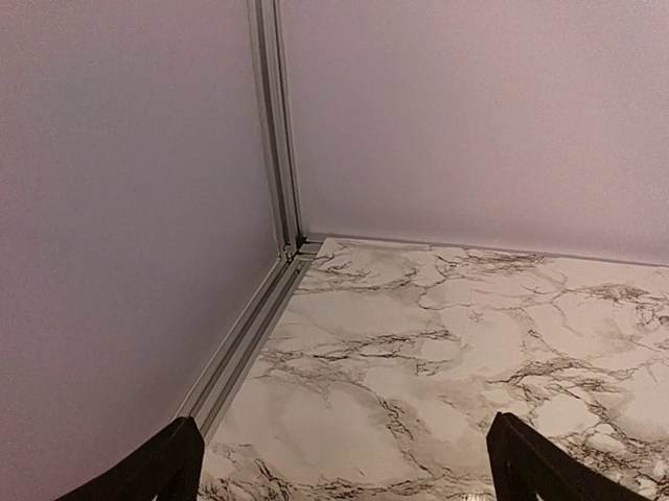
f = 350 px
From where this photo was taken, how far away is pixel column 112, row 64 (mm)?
189 millimetres

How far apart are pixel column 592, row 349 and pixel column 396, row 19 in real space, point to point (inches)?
16.1 inches

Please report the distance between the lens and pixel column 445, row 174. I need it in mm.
428 millimetres

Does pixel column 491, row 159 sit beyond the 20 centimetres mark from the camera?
yes

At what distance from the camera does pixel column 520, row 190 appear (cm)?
41.0 centimetres

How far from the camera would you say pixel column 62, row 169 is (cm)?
16.8 centimetres

